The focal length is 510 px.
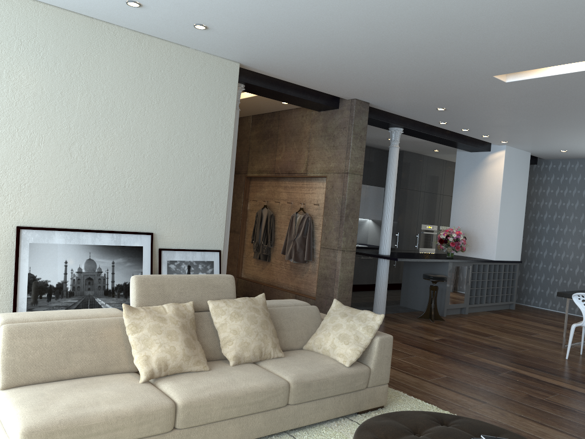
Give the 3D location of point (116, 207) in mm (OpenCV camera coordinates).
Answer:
(-1626, -108, 4690)

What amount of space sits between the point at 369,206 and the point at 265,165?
3.55 metres

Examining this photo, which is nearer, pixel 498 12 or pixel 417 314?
pixel 498 12

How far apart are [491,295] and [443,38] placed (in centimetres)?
616

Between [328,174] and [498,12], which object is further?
[328,174]

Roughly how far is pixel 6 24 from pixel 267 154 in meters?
4.39

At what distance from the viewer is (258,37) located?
15.0 feet

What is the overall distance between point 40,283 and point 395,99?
14.8 feet

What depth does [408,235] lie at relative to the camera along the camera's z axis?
11.0 metres

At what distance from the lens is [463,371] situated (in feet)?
16.9

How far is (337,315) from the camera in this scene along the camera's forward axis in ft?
13.1

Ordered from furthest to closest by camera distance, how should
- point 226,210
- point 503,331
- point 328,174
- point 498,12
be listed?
point 503,331 > point 328,174 > point 226,210 > point 498,12

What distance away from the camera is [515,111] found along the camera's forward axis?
21.1 feet

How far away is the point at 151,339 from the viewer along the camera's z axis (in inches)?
121

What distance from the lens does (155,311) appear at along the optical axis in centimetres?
326

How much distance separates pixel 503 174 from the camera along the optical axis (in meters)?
9.01

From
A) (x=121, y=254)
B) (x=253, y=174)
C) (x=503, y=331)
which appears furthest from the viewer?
(x=253, y=174)

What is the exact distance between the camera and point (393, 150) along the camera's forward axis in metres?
7.77

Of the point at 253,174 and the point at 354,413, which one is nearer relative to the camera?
the point at 354,413

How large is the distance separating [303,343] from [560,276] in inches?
308

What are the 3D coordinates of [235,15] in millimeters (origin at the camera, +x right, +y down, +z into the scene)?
(-460, -1648, 4098)

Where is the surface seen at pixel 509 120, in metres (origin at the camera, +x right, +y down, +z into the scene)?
(3.01, -1.37, 7.03)

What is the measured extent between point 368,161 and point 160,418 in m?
8.63
